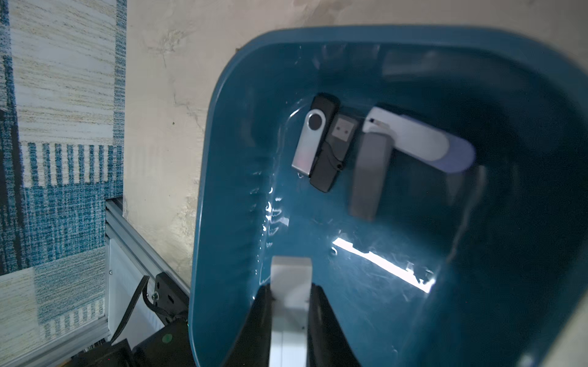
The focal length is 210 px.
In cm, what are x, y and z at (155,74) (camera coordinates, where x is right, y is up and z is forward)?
(-18.1, 13.4, 27.7)

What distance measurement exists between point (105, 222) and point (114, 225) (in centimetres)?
4.7

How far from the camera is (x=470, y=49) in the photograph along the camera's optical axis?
0.066 meters

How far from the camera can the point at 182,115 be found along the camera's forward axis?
25.5 cm

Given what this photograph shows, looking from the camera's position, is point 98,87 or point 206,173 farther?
point 98,87

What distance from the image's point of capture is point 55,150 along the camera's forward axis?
0.339 m

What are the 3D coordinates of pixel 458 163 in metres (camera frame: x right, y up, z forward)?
(0.089, 0.009, 0.110)

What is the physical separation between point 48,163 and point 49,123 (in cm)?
6.2

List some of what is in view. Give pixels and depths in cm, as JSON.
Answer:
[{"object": "storage box", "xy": [222, 178], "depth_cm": 15.2}, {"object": "white usb flash drive", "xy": [291, 273], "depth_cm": 8.4}, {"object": "grey drive", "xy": [369, 178], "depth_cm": 13.4}, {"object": "black drive", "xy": [331, 158], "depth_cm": 14.9}, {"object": "silver swivel drive", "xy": [308, 142], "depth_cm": 15.5}]

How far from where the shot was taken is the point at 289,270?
3.32 inches

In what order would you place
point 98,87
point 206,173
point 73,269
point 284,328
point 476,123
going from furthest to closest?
point 73,269 > point 98,87 > point 206,173 > point 476,123 > point 284,328

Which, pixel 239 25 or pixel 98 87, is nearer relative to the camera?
pixel 239 25

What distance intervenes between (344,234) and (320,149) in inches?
2.48

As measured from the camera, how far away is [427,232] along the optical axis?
12.8 centimetres

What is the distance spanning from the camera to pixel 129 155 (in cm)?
34.3

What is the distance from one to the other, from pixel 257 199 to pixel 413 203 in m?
0.123

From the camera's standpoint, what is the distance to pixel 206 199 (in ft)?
0.475

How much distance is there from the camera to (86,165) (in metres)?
0.377
